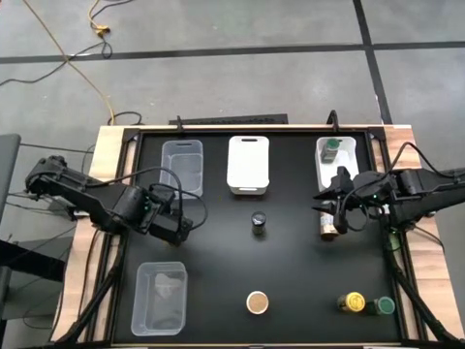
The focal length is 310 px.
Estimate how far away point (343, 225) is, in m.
0.746
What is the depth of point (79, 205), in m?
0.799
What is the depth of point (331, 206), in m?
0.789
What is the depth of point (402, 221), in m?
0.893
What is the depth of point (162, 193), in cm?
75.3
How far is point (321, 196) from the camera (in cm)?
86.1
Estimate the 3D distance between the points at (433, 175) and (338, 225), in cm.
24.2
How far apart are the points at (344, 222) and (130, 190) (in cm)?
49.6
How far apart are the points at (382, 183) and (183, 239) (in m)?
0.474
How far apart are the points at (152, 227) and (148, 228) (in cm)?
1.1
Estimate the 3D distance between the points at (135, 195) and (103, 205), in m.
0.062
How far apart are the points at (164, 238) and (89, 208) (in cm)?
31.7
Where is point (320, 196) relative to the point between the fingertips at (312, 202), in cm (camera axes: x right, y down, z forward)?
2.2, -1.6, 0.0
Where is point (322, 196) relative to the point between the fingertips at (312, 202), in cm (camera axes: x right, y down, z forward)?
2.7, -1.6, -0.1
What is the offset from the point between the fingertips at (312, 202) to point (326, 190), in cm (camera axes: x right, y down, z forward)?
3.5, -3.4, -2.1
